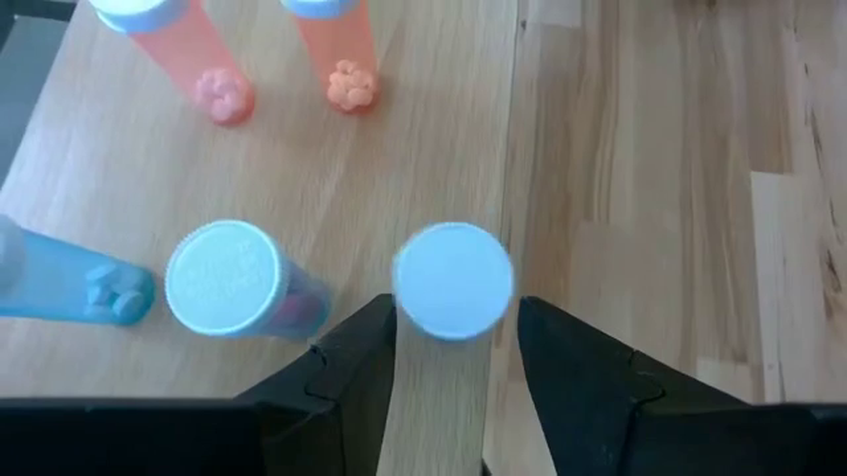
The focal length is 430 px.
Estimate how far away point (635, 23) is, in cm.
35.3
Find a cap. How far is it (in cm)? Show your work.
Pixel: (454, 279)
Edge pixels: (393, 281), (512, 281)
Span in the image = 512 − 393 = 119 px
Real span ≈ 2.7 cm
Depth = focal length × real span ÷ span in the image = 430 × 2.7 ÷ 119 = 9.8 cm
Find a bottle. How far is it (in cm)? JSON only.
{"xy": [168, 27], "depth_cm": 12.3}
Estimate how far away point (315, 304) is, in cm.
13.7
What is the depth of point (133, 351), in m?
0.149
